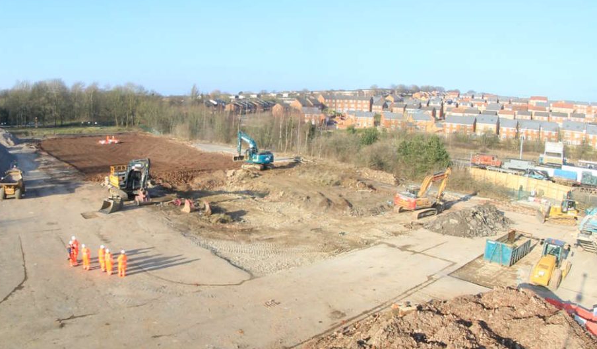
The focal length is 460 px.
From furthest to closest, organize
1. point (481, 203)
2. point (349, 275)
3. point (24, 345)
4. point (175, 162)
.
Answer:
1. point (175, 162)
2. point (481, 203)
3. point (349, 275)
4. point (24, 345)

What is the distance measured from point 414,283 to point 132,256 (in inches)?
384

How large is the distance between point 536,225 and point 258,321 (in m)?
17.5

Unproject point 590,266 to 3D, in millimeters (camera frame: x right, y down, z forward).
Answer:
(11507, 3599, 17625)

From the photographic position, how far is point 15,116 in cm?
6859

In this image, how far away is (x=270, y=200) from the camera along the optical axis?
25.5 m

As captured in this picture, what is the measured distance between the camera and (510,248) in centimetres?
1715

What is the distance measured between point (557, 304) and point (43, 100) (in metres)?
75.0

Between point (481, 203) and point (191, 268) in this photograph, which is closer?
point (191, 268)

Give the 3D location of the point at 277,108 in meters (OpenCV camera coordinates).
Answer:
(-2.66, -8.41, 58.44)

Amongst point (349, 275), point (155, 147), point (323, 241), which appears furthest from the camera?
point (155, 147)

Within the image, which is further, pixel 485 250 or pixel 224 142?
pixel 224 142

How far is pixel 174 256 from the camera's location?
16740 millimetres

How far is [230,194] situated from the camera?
26.6 m

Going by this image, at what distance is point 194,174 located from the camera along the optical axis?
32.4 m

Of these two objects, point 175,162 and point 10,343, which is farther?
point 175,162

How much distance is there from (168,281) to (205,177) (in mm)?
16282

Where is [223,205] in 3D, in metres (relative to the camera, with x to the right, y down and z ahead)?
(-3.89, 1.58, 24.19)

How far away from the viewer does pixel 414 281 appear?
50.2 feet

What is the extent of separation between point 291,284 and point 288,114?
41.9 metres

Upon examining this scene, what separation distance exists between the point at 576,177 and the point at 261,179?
27.3 m

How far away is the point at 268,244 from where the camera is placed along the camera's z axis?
18579mm

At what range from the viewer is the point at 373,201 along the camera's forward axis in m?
26.0
